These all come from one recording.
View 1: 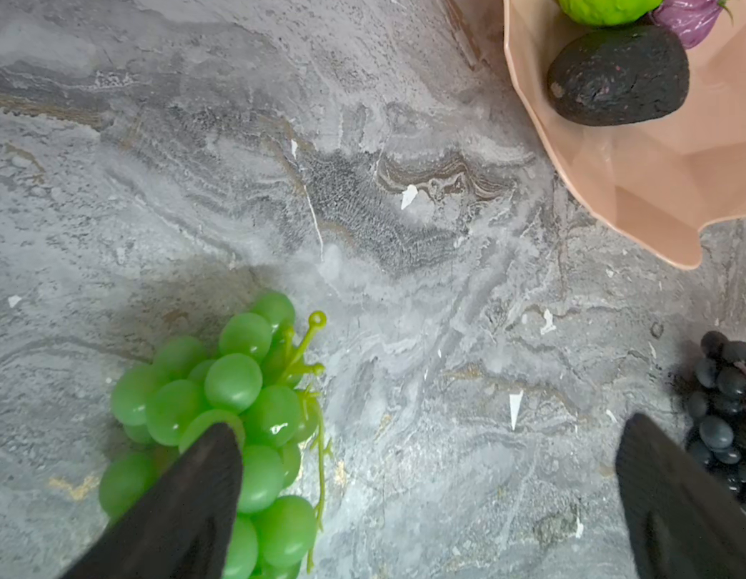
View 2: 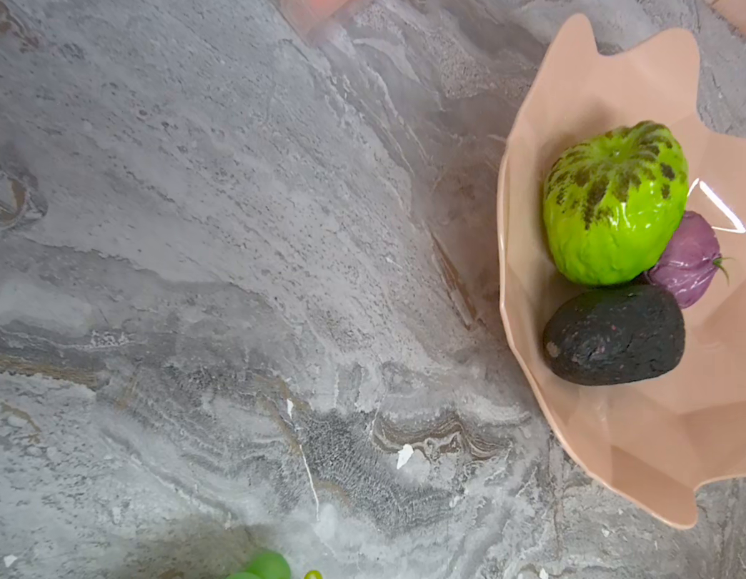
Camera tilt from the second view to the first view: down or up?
down
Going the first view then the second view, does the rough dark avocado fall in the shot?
yes
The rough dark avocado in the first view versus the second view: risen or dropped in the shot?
risen
